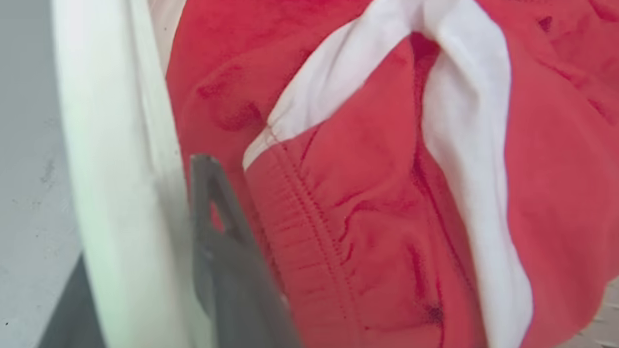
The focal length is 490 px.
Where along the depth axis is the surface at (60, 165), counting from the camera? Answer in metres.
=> roughly 0.416 metres
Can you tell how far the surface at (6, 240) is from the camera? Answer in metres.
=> roughly 0.397 metres
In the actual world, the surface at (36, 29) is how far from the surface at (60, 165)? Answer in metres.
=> roughly 0.134 metres
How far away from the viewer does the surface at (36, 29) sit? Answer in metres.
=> roughly 0.414 metres
